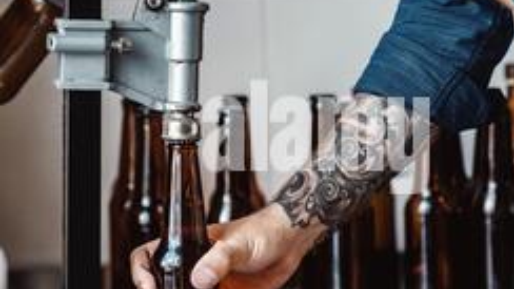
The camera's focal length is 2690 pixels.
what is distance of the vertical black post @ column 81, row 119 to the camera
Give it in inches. 87.2 inches
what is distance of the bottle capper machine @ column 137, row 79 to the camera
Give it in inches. 86.3 inches
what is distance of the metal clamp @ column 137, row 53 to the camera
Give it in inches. 86.2 inches
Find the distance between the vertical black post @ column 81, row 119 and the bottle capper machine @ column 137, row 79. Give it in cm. 6.3 centimeters
